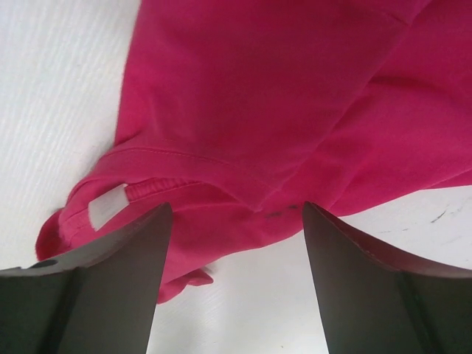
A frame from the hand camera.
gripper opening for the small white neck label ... 2.8 centimeters.
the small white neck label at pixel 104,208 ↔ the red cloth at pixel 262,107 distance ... 11.6 centimeters.
